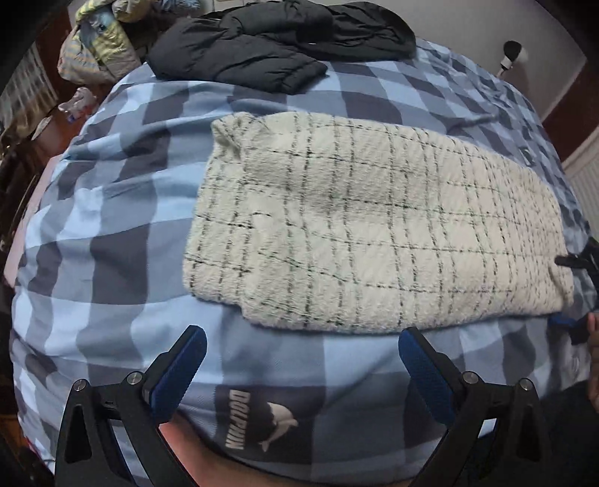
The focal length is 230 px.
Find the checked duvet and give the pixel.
(x=112, y=262)

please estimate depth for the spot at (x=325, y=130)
roughly 15.5 cm

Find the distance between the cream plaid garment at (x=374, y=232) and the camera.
roughly 16.5 cm

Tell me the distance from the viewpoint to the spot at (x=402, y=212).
roughly 17.0 cm

